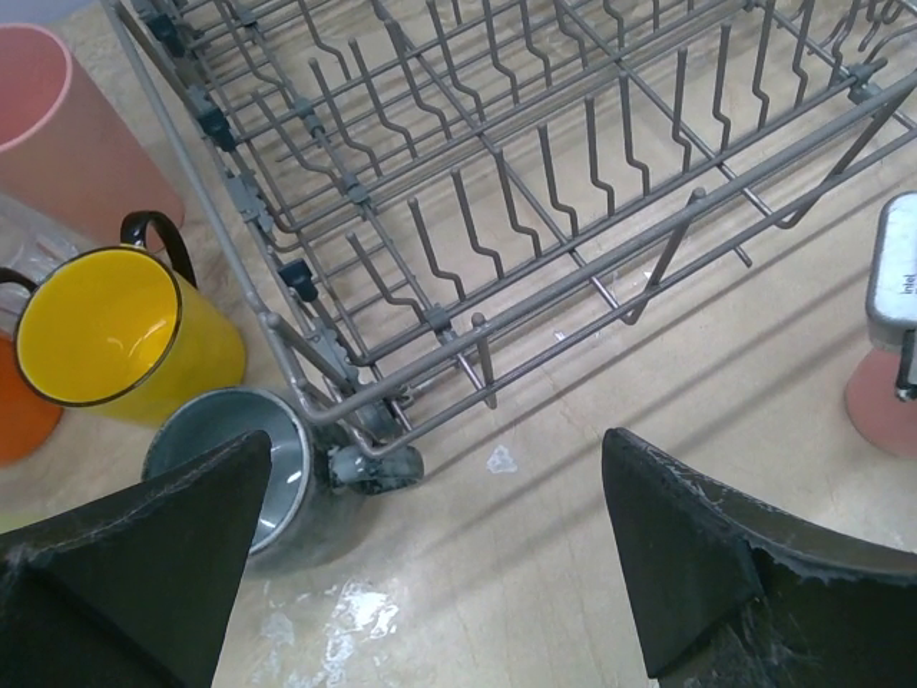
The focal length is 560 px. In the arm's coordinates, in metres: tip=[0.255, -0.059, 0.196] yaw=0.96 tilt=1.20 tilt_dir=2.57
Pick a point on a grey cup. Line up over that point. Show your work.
Grey cup: pixel (327, 519)
Going straight down, the gripper lands at: (478, 506)
Offset right in the image: about -0.072 m
Offset up in the image: about -0.010 m
Image right, in the arm's axes = (cos(yaw), sin(yaw)) = (cos(0.96), sin(0.96)) = (0.574, 0.819)
Image up, in the arm's axes = (-sin(yaw), cos(yaw)) = (-0.819, 0.574)
Move = offset right * image right + offset up * image up = -0.072 * (0.574, 0.819) + (-0.010) * (-0.819, 0.574) = (-0.033, -0.065) m
New position = tip + move = (0.255, -0.059) + (-0.033, -0.065) = (0.222, -0.124) m
Distance to move = sqrt((-0.033)^2 + (-0.065)^2) = 0.073 m
Lined up already (within 0.02 m)? 0.073 >= 0.02, so no
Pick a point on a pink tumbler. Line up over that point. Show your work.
Pink tumbler: pixel (58, 136)
Going straight down, the gripper lands at: (478, 506)
Offset right in the image: about -0.207 m
Offset up in the image: about 0.171 m
Image right, in the arm's axes = (cos(yaw), sin(yaw)) = (cos(0.96), sin(0.96)) = (0.574, 0.819)
Image up, in the arm's axes = (-sin(yaw), cos(yaw)) = (-0.819, 0.574)
Move = offset right * image right + offset up * image up = -0.207 * (0.574, 0.819) + 0.171 * (-0.819, 0.574) = (-0.259, -0.071) m
New position = tip + move = (0.255, -0.059) + (-0.259, -0.071) = (-0.004, -0.130) m
Distance to move = sqrt((-0.259)^2 + (-0.071)^2) = 0.269 m
Lined up already (within 0.02 m)? 0.269 >= 0.02, so no
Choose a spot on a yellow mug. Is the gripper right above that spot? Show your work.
Yellow mug: pixel (106, 337)
Going straight down, the gripper lands at: (478, 506)
Offset right in the image: about -0.224 m
Offset up in the image: about 0.096 m
Image right, in the arm's axes = (cos(yaw), sin(yaw)) = (cos(0.96), sin(0.96)) = (0.574, 0.819)
Image up, in the arm's axes = (-sin(yaw), cos(yaw)) = (-0.819, 0.574)
Move = offset right * image right + offset up * image up = -0.224 * (0.574, 0.819) + 0.096 * (-0.819, 0.574) = (-0.207, -0.128) m
New position = tip + move = (0.255, -0.059) + (-0.207, -0.128) = (0.048, -0.187) m
Distance to move = sqrt((-0.207)^2 + (-0.128)^2) = 0.243 m
Lined up (within 0.02 m)? 0.243 >= 0.02, so no
